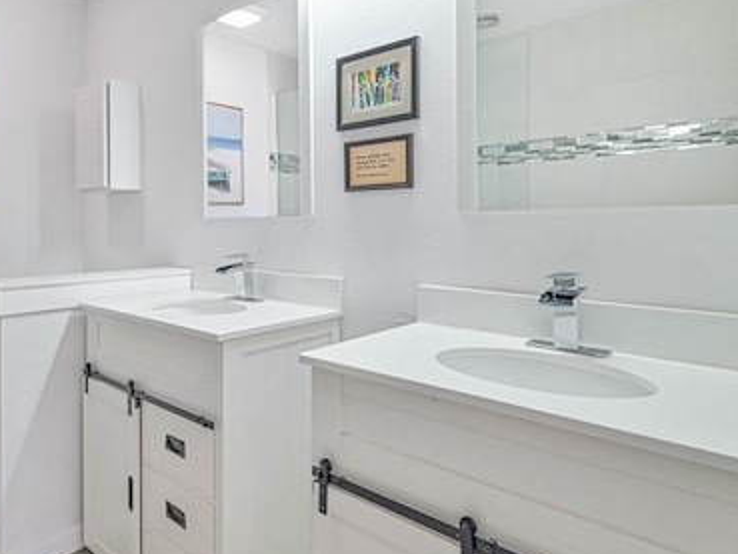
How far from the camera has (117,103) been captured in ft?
7.24

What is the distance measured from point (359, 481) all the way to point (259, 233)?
3.49 ft

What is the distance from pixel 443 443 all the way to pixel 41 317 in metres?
1.41

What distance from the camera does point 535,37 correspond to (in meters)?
1.38

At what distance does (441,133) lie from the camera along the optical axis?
1.49 metres

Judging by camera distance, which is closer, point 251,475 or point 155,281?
point 251,475

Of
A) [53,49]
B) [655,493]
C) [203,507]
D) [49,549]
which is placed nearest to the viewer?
[655,493]

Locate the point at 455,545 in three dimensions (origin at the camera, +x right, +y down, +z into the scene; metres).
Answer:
(0.13, 0.45, 0.96)

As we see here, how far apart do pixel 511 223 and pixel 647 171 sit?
0.99 feet

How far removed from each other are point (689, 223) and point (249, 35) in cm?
153

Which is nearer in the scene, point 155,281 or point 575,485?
point 575,485

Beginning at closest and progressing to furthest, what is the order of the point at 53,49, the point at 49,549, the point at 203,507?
1. the point at 203,507
2. the point at 49,549
3. the point at 53,49

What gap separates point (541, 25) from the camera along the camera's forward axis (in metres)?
1.37

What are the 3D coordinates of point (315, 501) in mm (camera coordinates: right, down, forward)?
(-127, 473, 1130)

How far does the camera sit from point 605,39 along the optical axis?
1.30 metres

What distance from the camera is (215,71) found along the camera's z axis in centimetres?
200

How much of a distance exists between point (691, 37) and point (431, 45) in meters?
0.58

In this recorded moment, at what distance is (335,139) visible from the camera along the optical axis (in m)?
1.68

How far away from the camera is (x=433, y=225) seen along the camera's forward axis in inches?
60.0

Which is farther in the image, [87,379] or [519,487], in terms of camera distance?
[87,379]

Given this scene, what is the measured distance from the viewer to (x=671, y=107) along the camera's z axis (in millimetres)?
1242

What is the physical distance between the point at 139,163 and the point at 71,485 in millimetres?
1431

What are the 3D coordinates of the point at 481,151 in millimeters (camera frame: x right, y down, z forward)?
(285, -347, 1465)
